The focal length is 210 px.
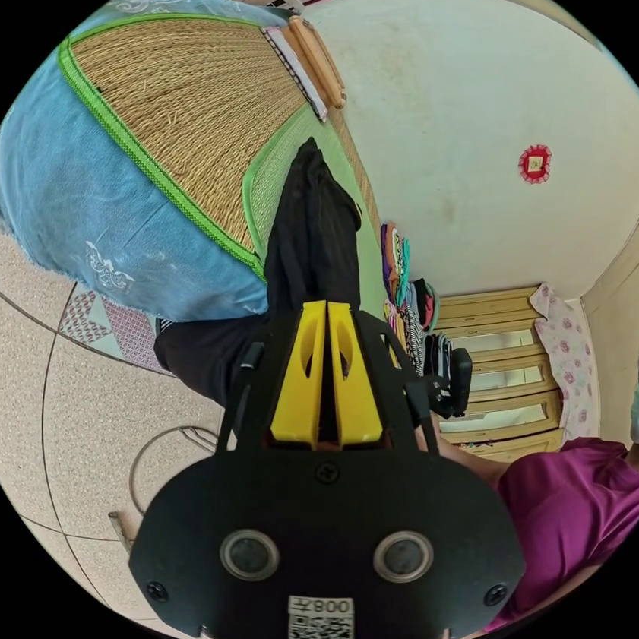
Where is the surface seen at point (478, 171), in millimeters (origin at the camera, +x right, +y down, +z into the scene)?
(1376, -1285, 1260)

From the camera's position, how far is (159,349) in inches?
29.28

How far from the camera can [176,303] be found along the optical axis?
44.2 centimetres

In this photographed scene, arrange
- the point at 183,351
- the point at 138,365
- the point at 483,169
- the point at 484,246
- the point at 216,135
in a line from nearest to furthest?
the point at 216,135 < the point at 183,351 < the point at 138,365 < the point at 483,169 < the point at 484,246

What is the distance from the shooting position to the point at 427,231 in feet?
6.714

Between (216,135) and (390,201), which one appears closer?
(216,135)

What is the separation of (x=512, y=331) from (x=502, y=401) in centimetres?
103.3

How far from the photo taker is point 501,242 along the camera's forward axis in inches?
74.29

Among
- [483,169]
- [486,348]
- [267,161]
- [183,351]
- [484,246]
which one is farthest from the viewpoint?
[486,348]

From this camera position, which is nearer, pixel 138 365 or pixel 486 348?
pixel 138 365

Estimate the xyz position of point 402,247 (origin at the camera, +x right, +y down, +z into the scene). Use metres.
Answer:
(0.816, -0.713, 1.945)

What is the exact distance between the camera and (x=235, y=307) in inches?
18.25

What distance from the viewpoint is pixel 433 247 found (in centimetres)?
224.0

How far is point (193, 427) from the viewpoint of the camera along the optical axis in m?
1.015

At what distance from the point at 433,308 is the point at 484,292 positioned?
126.8cm

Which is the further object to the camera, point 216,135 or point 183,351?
point 183,351

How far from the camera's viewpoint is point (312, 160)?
1.744ft

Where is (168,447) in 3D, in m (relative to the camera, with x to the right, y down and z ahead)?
(-0.809, 0.681, 0.853)

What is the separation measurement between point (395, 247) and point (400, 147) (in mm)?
912

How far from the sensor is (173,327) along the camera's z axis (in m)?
0.678

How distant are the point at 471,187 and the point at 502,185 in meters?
0.339

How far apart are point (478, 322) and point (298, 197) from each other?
3.303m

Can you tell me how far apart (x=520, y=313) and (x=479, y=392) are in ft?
4.540
